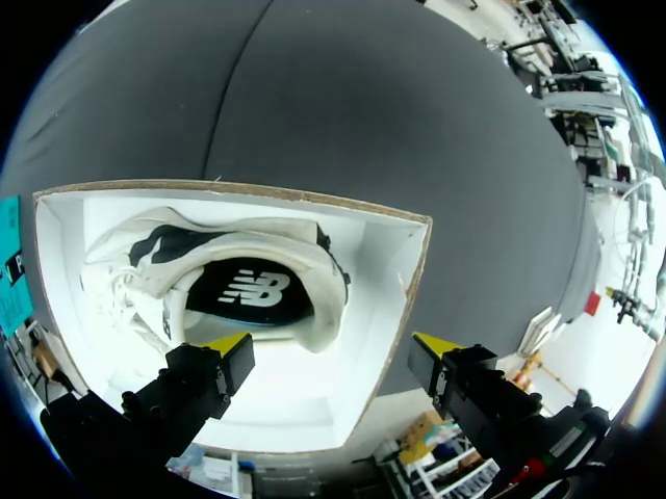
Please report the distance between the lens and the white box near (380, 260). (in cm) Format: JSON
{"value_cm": 18.7}
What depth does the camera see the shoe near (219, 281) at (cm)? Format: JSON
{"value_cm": 16.6}
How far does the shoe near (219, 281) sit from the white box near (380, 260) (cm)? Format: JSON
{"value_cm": 13.9}
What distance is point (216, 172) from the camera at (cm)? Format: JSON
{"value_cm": 18.0}
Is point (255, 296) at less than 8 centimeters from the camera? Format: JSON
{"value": false}
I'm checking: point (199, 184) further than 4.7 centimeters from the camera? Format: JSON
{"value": true}
